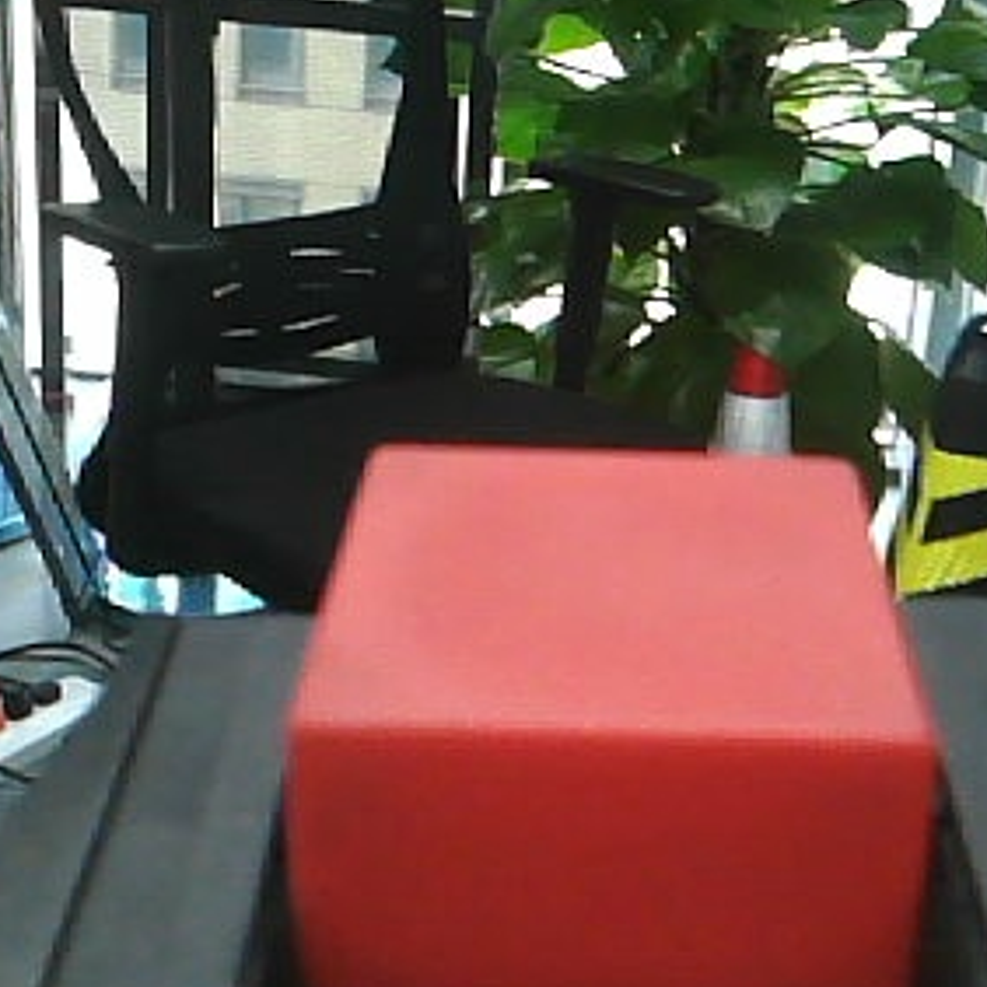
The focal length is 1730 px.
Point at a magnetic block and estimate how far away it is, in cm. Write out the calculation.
Location: (610, 736)
Endpoints: (288, 798), (936, 798)
Apparent span = 936 − 288 = 648 px
Physical span ≈ 3.0 cm
Depth = focal length × physical span ÷ apparent span = 1730 × 3.0 ÷ 648 = 8.0 cm
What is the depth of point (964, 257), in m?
2.069
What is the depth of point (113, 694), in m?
0.091
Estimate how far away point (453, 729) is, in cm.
7.9
